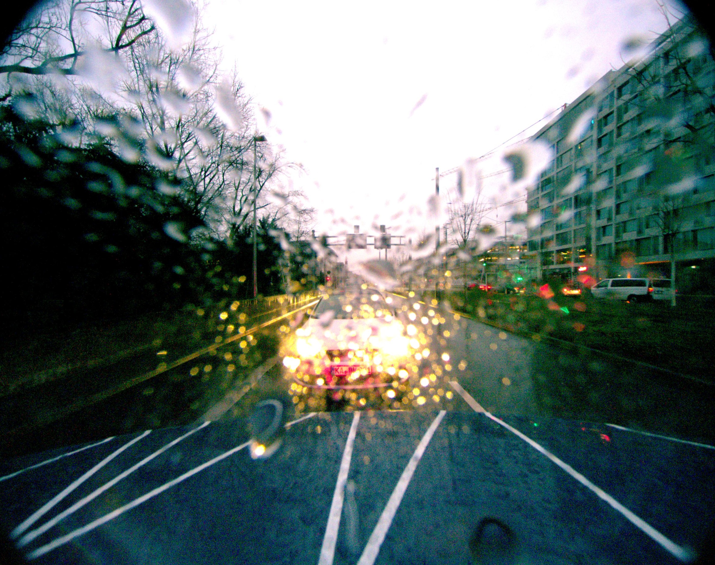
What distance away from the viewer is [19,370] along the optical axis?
3.40 m

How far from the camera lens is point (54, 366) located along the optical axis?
12.5 feet

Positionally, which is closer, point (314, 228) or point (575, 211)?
point (314, 228)

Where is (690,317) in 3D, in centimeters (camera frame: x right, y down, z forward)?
(1281, 125, 970)

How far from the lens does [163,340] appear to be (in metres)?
5.89

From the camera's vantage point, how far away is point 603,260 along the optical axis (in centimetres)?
3888

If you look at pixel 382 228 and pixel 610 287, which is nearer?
pixel 610 287

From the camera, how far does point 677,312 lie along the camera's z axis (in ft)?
36.3

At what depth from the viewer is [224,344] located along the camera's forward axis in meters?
6.80

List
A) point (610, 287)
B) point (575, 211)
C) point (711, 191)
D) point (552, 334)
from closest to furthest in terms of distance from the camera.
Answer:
point (552, 334) < point (610, 287) < point (711, 191) < point (575, 211)

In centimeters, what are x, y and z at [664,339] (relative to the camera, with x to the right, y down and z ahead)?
(761, 136, 626)

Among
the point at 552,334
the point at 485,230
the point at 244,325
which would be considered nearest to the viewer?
the point at 552,334

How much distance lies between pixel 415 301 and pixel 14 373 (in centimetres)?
1874

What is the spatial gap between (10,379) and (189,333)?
3486 millimetres

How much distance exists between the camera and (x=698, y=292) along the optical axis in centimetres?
2960

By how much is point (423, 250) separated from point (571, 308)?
1229cm

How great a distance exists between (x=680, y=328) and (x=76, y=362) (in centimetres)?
1461

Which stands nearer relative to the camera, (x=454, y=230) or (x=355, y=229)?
(x=454, y=230)

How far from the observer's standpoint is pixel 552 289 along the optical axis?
83.2ft

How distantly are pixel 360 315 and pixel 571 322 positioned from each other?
8.48m

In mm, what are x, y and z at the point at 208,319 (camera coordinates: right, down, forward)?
(-4586, 1045, 7643)

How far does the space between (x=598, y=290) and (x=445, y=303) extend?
13.8 meters

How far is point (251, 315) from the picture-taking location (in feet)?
35.1
